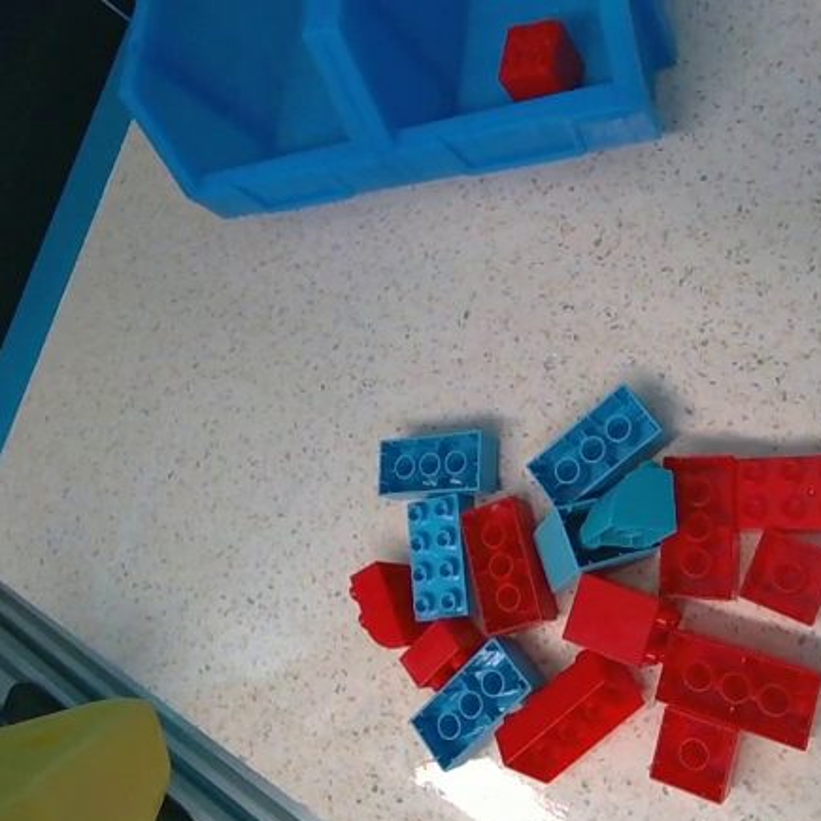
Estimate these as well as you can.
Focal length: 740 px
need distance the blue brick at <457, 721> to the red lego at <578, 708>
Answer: Estimated: 2.7 in.
